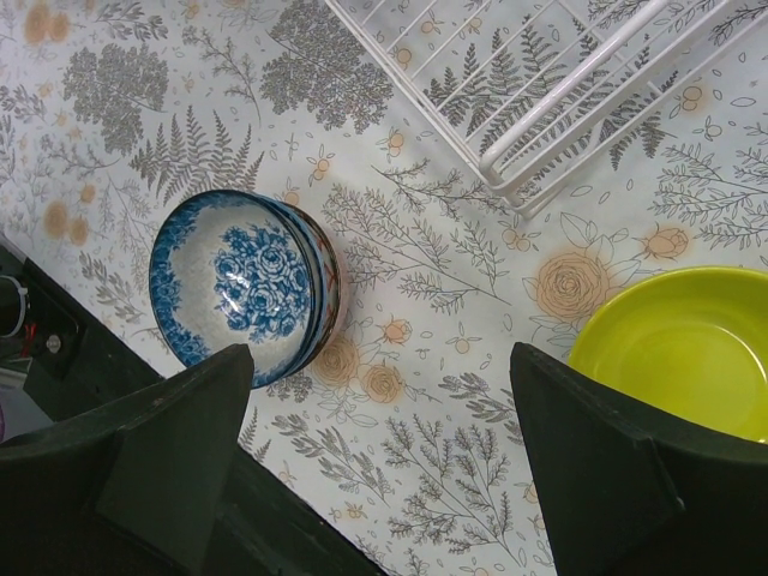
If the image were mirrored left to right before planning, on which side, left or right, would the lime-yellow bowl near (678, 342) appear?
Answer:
left
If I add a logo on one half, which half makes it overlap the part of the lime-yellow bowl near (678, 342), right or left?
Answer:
right
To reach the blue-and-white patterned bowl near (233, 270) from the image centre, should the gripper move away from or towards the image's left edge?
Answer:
towards
